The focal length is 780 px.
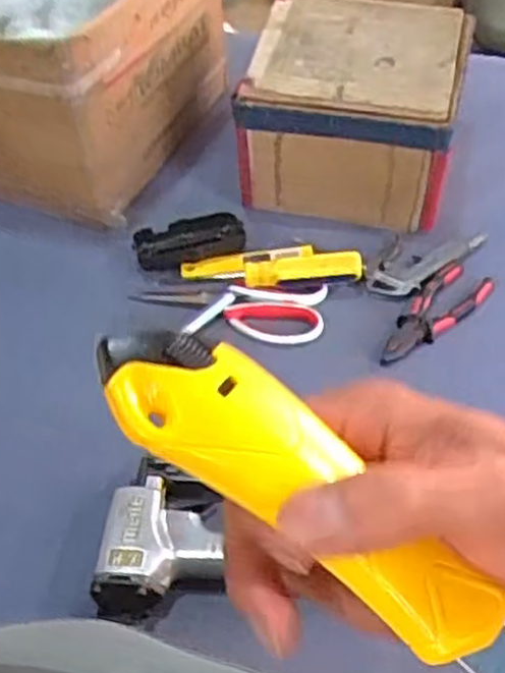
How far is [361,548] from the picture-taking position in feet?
0.638

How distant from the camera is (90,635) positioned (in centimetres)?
32.5

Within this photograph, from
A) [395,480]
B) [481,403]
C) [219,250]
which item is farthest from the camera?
[219,250]

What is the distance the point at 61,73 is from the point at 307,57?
0.253 metres

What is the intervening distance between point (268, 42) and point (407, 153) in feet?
0.657

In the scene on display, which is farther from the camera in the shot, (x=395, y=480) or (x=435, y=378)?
(x=435, y=378)

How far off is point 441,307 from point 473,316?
3.3cm

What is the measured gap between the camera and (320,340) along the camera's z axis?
742 mm

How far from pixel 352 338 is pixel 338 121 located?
21.2 cm

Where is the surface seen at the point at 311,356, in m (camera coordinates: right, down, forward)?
(0.055, 0.020, 0.734)

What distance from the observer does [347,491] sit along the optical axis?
19.5 centimetres

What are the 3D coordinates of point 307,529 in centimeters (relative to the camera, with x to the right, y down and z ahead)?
(1.4, 4.9, 19.5)

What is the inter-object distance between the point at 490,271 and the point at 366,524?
0.664 metres

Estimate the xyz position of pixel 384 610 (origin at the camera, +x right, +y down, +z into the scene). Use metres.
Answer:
(0.038, 0.078, 0.213)

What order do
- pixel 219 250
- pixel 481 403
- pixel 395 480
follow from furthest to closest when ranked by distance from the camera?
pixel 219 250, pixel 481 403, pixel 395 480

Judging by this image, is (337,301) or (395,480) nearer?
(395,480)

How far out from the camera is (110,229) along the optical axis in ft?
2.838

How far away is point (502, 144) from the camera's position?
0.943 m

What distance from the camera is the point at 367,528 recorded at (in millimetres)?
192

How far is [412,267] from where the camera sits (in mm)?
804

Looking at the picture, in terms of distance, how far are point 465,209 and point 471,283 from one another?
10.3cm

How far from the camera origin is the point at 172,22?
0.874 m

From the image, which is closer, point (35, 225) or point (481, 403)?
point (481, 403)
